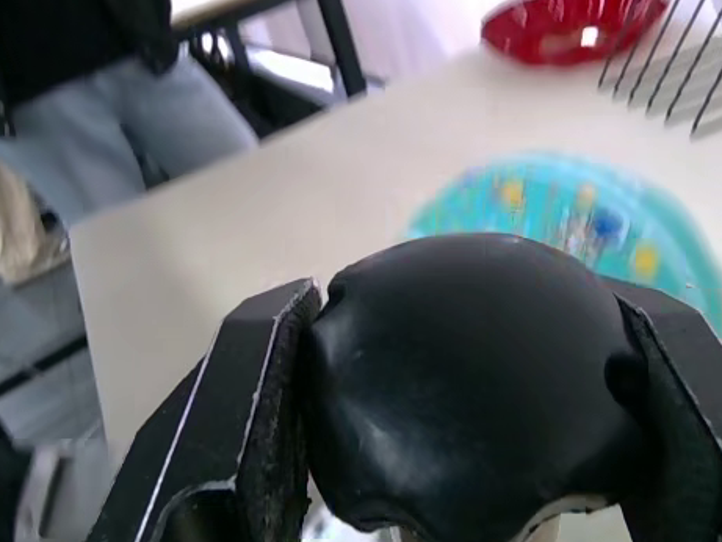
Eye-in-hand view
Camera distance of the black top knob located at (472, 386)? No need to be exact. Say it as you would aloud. Seven centimetres.
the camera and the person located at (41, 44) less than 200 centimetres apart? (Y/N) Y.
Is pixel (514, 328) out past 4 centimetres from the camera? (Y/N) Y.
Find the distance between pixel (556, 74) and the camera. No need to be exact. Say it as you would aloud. Seventy-two centimetres.
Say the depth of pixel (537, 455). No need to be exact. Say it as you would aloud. Six centimetres.
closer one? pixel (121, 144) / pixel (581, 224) Pixel (581, 224).
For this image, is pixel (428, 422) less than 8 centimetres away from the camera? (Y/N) Y.
